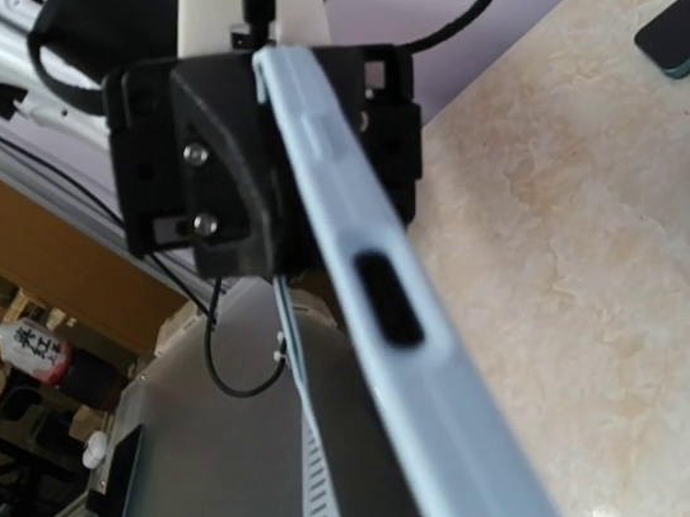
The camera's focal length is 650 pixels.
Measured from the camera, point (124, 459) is 77.8 cm away.
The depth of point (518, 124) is 54.8 cm.
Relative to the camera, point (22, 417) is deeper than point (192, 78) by 303.8 cm.
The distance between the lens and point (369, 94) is 22.0 cm.
